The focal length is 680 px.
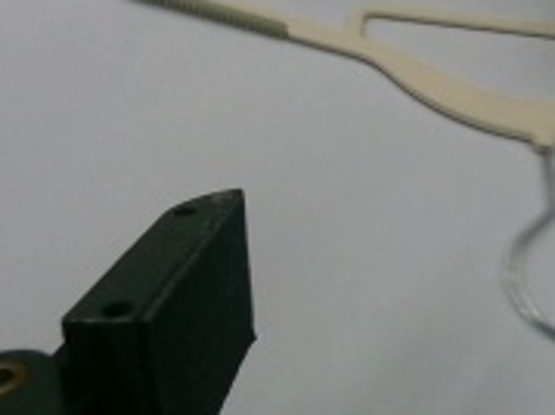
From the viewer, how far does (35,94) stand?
0.26 metres

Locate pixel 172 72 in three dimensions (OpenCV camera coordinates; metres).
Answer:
(-0.038, -0.051, 0.265)

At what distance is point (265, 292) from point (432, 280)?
0.05m

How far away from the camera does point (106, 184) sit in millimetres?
231

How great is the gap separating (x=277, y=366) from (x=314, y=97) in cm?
10.8

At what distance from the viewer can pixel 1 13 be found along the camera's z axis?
29.1cm

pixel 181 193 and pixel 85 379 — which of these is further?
pixel 181 193

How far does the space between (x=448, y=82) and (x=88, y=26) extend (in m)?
0.14

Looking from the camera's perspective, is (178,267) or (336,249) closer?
(178,267)

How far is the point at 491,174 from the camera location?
0.22 meters

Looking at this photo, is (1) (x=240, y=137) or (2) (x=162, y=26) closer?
(1) (x=240, y=137)

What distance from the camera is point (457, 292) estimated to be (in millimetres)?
197

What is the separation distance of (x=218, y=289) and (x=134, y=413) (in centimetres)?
2.1

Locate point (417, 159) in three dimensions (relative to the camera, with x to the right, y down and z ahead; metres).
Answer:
(0.049, -0.017, 0.231)

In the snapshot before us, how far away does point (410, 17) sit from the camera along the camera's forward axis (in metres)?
0.28

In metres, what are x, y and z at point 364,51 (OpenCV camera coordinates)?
(0.035, -0.063, 0.268)

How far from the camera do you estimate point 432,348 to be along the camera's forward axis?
0.19m

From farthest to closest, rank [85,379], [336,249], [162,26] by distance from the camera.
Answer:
[162,26]
[336,249]
[85,379]

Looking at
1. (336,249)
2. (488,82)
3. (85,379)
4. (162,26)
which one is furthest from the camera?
(162,26)

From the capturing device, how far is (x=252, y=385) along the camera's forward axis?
0.18m

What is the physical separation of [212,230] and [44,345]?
4.81 inches

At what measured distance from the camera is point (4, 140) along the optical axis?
24.6 centimetres

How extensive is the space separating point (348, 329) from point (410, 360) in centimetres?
2.0
